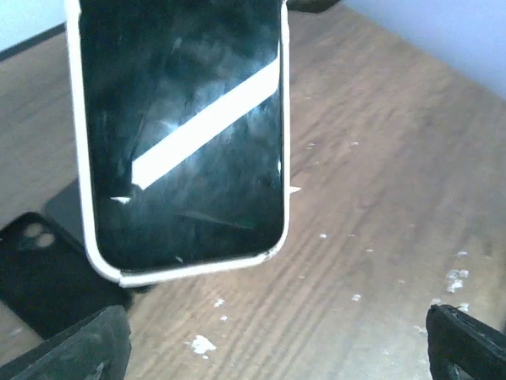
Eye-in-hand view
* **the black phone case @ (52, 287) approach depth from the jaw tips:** 18.1 cm
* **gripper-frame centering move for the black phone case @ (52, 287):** 21.4 cm left, 13.2 cm down
